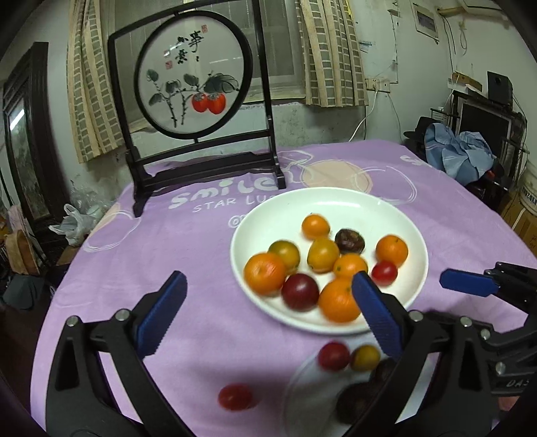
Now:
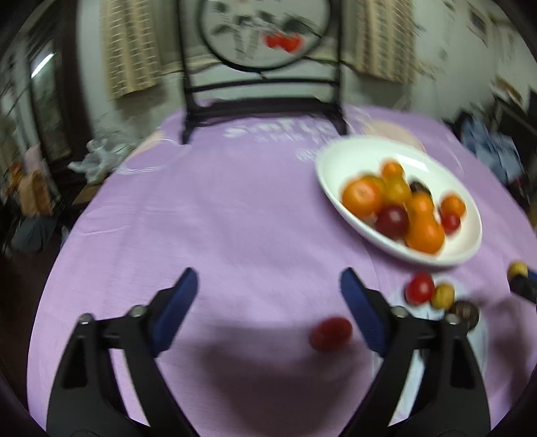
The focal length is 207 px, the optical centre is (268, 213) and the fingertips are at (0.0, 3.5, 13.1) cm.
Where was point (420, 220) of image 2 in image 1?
[327, 290]
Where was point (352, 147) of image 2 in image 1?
[273, 209]
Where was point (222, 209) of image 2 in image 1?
[158, 287]
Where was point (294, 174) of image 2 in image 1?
[223, 246]
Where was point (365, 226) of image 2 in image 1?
[266, 306]
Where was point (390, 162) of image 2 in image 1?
[312, 219]
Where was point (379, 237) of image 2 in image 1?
[280, 316]
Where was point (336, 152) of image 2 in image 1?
[252, 220]
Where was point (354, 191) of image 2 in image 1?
[251, 271]
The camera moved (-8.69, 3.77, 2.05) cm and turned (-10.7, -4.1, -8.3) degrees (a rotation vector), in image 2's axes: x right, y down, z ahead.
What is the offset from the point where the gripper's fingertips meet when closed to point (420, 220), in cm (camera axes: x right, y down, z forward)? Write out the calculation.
In image 1: (327, 290)
Lens distortion: too large to triangulate
Depth by eye ≈ 16.0 cm
Right of the camera ≈ 14.7 cm
Down from the camera ≈ 0.7 cm
From the fingertips = (right, down, depth) - fingertips = (14.7, 0.7, 16.0) - (0.0, 3.5, 13.1) = (14.7, -2.8, 2.9) cm
Would the fingertips close on that exact spot? no
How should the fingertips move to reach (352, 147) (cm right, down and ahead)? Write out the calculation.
In image 1: (273, 209)
Lens distortion: too large to triangulate
Depth by eye ≈ 30.0 cm
Right of the camera ≈ 13.4 cm
Down from the camera ≈ -10.6 cm
From the fingertips = (right, down, depth) - fingertips = (13.4, -10.6, 30.0) - (0.0, 3.5, 13.1) = (13.4, -14.1, 16.9) cm
Would the fingertips close on that exact spot? no
